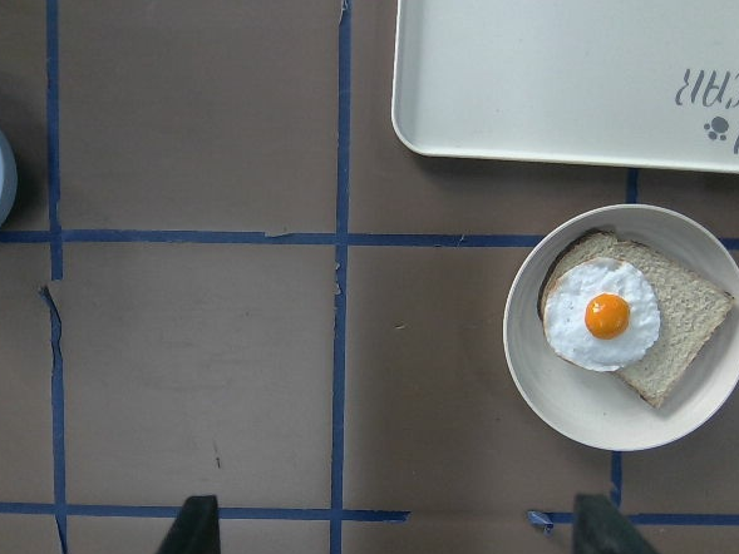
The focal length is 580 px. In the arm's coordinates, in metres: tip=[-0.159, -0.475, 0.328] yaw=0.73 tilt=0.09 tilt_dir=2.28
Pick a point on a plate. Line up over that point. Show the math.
Plate: pixel (568, 400)
Where the gripper would land: (363, 358)
Gap right in the picture ≈ 0.171 m
Gap up in the picture ≈ -0.038 m
Picture right, in the arm's axes = (cos(yaw), sin(yaw)) = (cos(0.73), sin(0.73)) = (0.745, 0.667)
Picture up, in the arm's axes = (-sin(yaw), cos(yaw)) = (-0.667, 0.745)
Move = gap right × picture right + gap up × picture up = 0.171 × (0.745, 0.667) + (-0.038) × (-0.667, 0.745) = (0.153, 0.086) m
Target = tip + move = (-0.159, -0.475) + (0.153, 0.086) = (-0.006, -0.389) m
Length of the move = √(0.153² + 0.086²) = 0.176 m
Lined up before moving (within 0.02 m)? 0.176 ≥ 0.02, so no
